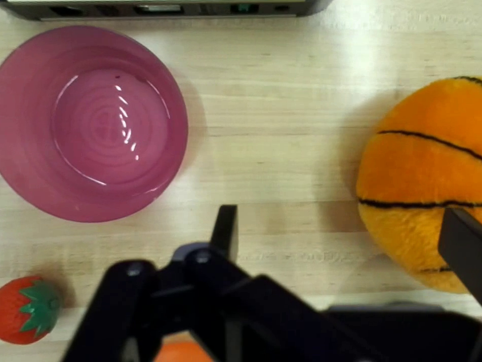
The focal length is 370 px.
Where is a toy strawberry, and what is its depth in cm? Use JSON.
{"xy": [23, 308], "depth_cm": 24.2}
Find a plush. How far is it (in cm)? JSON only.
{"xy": [480, 147], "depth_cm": 19.8}
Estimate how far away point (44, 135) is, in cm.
25.8
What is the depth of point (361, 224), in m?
0.302
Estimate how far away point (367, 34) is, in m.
0.281
